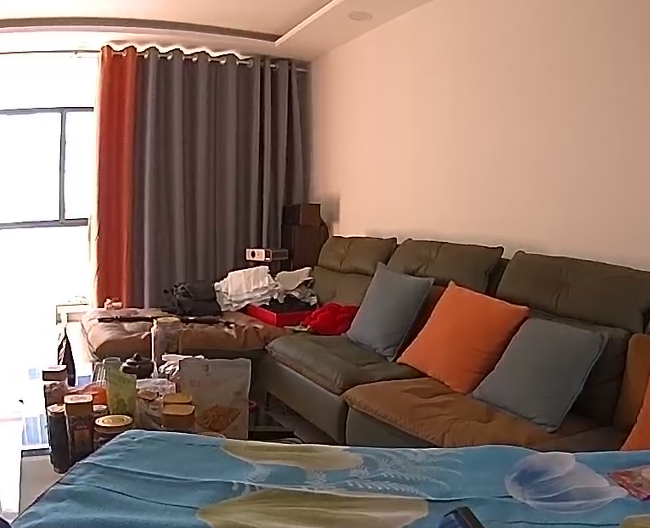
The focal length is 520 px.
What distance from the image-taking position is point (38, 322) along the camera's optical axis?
11.349 feet

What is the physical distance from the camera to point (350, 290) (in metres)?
2.902

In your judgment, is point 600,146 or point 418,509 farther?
point 600,146

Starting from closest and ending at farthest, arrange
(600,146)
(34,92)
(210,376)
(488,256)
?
(210,376) < (600,146) < (488,256) < (34,92)

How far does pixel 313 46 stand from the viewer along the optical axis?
383.8 cm

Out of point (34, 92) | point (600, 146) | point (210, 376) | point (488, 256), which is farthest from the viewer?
point (34, 92)

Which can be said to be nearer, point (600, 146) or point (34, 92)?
point (600, 146)

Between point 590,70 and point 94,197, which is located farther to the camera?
point 94,197

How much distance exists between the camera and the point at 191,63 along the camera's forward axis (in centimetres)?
372.3

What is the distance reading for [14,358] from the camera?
3.181 metres

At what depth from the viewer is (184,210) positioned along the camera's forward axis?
3746mm

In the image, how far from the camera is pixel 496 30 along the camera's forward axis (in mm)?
2394

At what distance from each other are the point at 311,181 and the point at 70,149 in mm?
1879

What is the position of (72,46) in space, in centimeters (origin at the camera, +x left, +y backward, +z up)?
(175.0, -333.8, 171.3)

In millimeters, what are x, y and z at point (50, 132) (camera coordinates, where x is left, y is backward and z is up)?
(1987, -3479, 1083)

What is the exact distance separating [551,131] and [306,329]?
154.7 cm

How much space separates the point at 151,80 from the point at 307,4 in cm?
126.9

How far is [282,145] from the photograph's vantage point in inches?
161.87

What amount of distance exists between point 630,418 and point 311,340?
1463 mm

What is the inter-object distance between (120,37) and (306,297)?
229.1cm

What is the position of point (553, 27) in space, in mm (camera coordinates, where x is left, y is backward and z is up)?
(-1079, -2070, 1117)

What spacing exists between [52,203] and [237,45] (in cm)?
184.5

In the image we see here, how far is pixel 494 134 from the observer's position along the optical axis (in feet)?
8.086
